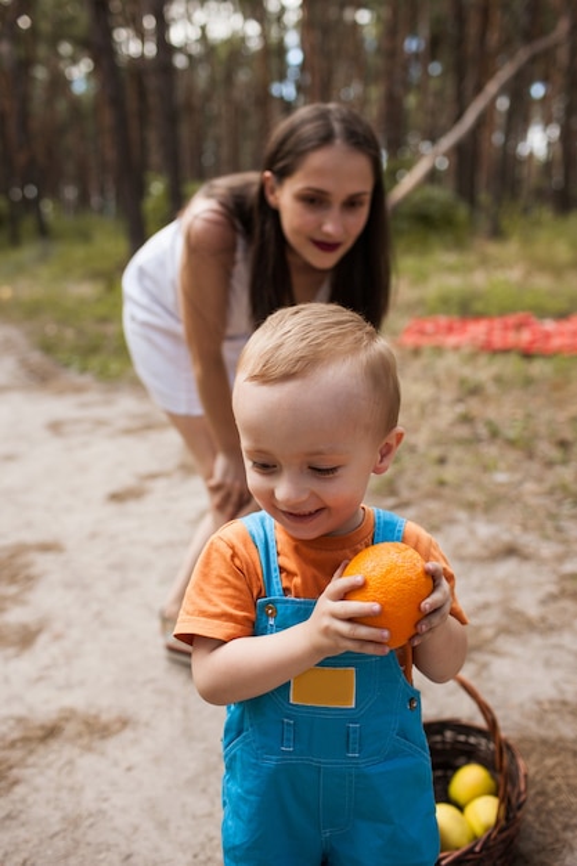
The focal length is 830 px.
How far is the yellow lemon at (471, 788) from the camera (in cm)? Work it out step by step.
Endpoints: (448, 798), (493, 778)
Actual size ≈ 12.4 cm
Size in the image = √((493 − 448)² + (798 − 778)²) = 49 px
Depth = focal length × actual size / size in the image = 830 × 12.4 / 49 = 210.0 cm
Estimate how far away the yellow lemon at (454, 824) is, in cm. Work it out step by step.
Endpoints: (448, 803), (448, 851)
Actual size ≈ 11.4 cm
Size in the image = 851 − 803 = 48 px
Depth = focal length × actual size / size in the image = 830 × 11.4 / 48 = 197.1 cm
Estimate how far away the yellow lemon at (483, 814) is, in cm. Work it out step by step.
Endpoints: (481, 796), (481, 837)
Actual size ≈ 9.9 cm
Size in the image = 837 − 796 = 41 px
Depth = focal length × actual size / size in the image = 830 × 9.9 / 41 = 200.4 cm
